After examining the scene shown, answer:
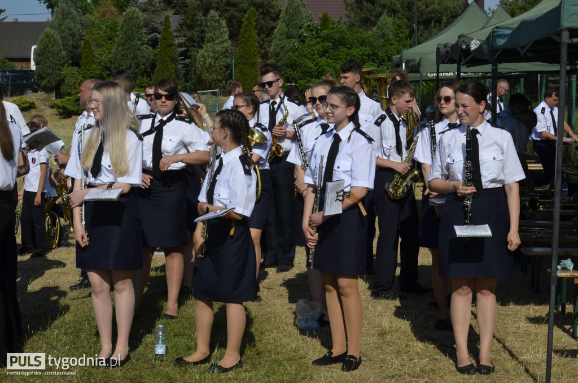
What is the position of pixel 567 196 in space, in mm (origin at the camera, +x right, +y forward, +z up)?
(3220, 7293, -62)

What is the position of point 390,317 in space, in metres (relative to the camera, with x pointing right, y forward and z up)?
(0.99, 6.11, -1.22)

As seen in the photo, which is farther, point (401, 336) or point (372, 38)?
point (372, 38)

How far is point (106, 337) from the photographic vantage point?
4824 mm

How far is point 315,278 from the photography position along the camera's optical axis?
19.4 feet

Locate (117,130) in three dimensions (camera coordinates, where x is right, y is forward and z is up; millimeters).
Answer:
(-1268, 4668, 449)

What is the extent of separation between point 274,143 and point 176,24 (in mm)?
51349

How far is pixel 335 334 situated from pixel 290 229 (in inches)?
138

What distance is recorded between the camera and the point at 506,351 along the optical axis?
5.20m

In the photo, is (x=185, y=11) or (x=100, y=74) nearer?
(x=100, y=74)

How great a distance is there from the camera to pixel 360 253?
181 inches

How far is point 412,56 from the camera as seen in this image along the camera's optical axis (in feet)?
44.1

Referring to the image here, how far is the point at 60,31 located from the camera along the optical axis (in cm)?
4094

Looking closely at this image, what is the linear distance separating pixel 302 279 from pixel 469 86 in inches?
145

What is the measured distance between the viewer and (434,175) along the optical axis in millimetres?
4895

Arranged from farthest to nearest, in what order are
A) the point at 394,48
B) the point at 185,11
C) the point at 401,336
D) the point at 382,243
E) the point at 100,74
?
1. the point at 185,11
2. the point at 100,74
3. the point at 394,48
4. the point at 382,243
5. the point at 401,336

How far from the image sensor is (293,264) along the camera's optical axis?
8.28 metres

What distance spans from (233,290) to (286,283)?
9.51 feet

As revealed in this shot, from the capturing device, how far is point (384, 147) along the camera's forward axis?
21.3 ft

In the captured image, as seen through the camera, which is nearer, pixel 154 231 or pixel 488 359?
pixel 488 359

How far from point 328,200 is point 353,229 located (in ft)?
1.02

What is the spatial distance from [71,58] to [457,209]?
137 feet

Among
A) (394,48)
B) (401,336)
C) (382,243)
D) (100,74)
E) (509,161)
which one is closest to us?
(509,161)
